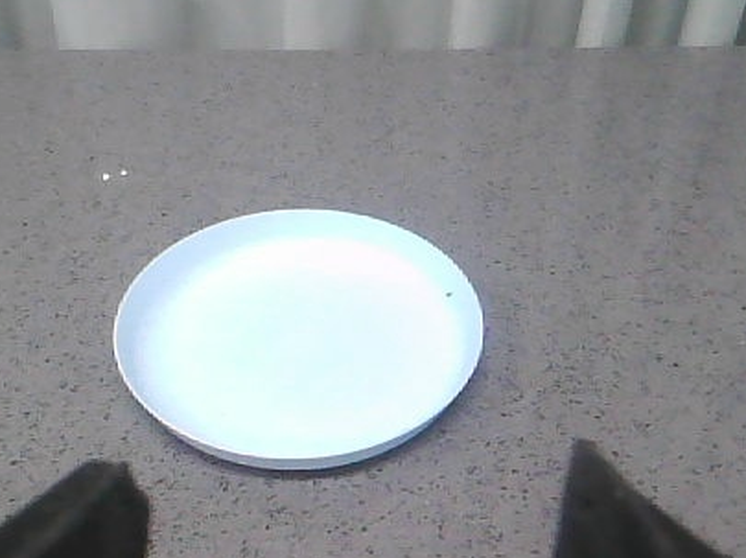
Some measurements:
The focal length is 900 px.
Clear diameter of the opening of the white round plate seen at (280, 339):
173mm
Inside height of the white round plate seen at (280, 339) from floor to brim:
19mm
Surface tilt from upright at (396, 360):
88 degrees
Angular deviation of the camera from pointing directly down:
51 degrees
